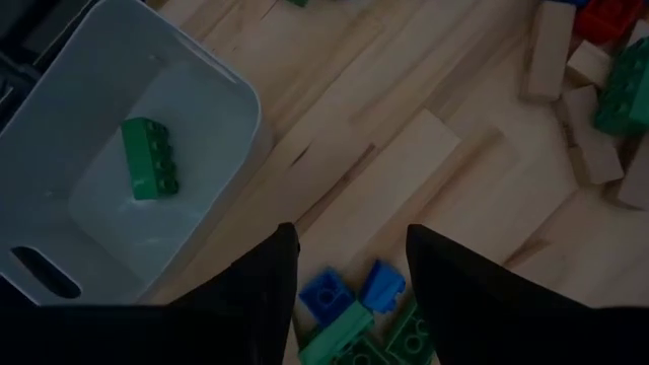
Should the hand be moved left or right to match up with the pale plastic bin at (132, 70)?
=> left
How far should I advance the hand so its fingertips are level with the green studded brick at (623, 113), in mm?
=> 131 mm
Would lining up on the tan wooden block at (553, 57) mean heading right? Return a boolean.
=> true
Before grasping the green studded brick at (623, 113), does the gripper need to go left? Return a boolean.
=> false
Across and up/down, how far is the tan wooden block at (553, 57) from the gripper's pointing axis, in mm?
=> right by 167 mm / up by 63 mm
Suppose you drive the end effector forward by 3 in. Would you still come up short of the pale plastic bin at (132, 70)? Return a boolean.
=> true
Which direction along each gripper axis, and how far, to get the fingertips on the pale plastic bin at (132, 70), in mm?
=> left by 169 mm / up by 53 mm / forward by 183 mm
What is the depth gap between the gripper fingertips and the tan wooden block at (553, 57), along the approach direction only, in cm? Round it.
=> 18 cm
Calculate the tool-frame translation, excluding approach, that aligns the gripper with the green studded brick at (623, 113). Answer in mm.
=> right by 193 mm / up by 26 mm
